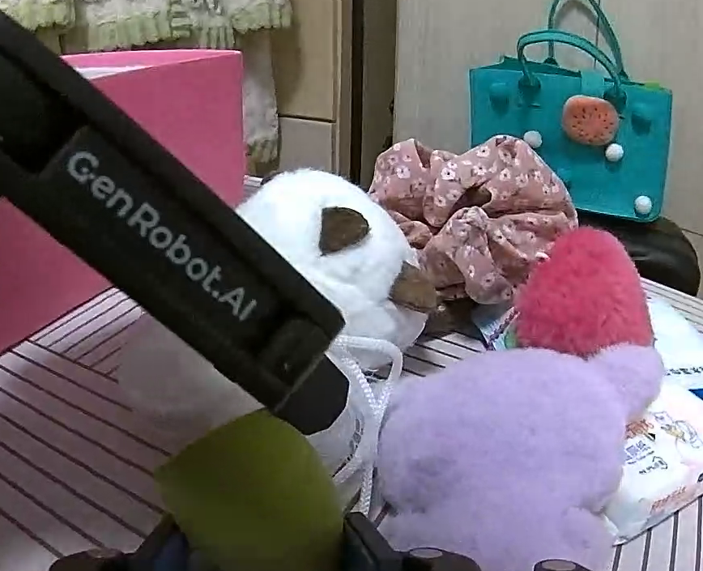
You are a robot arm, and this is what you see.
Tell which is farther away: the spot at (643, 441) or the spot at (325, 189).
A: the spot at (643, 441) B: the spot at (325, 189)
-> B: the spot at (325, 189)
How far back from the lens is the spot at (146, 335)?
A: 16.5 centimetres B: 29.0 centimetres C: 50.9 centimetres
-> A: 16.5 centimetres
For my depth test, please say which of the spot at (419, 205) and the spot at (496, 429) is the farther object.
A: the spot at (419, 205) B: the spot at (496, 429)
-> A: the spot at (419, 205)
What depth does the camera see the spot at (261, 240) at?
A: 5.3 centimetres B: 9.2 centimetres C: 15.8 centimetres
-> B: 9.2 centimetres
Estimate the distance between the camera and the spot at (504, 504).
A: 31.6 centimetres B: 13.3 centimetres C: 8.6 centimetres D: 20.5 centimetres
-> B: 13.3 centimetres
